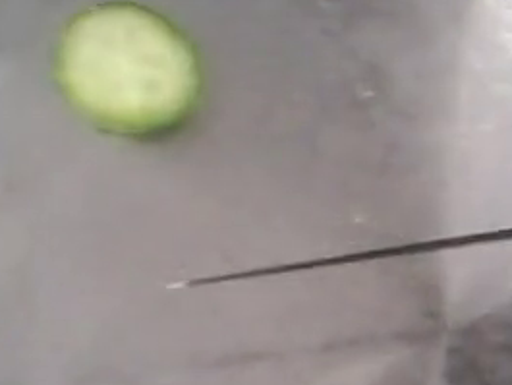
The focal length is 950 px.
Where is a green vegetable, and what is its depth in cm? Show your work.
Location: (128, 68)
Edges: (55, 68), (199, 68)
Span in pixels = 199 - 55 = 144 px
Real span ~ 2.8 cm
Depth = focal length * real span / span in pixels = 950 * 2.8 / 144 = 18.5 cm
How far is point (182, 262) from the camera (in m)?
0.190
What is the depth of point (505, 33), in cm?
22.2
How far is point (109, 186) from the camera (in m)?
0.189
